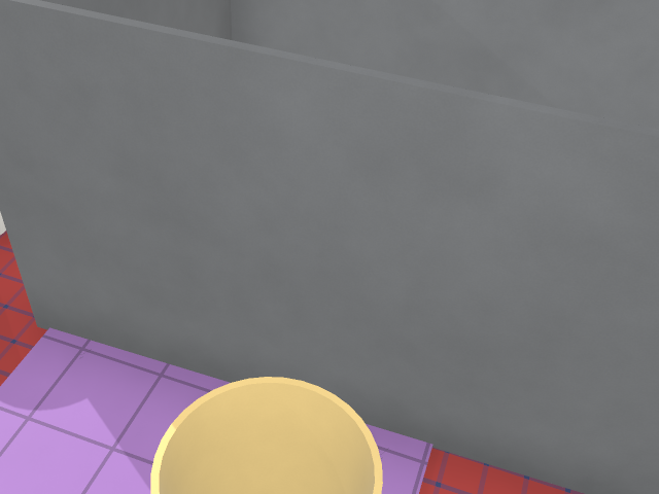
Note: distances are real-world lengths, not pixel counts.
(1) Between the spot at (420,278) and the spot at (0,236), what's the distance?
Solution: roughly 13.0 in
(2) Which sits further from the lens, the spot at (420,278) or the spot at (612,14)?
Solution: the spot at (612,14)
(3) Not the pixel distance, the real one: how far is the spot at (628,453) from the spot at (413,348)?
Solution: roughly 4.6 in
(4) Tell me how far into the scene the spot at (0,236) sits, measured from the camera.
Solution: roughly 20.6 in
(5) The spot at (476,49) and the spot at (628,453): which is further from the camera?
Solution: the spot at (476,49)
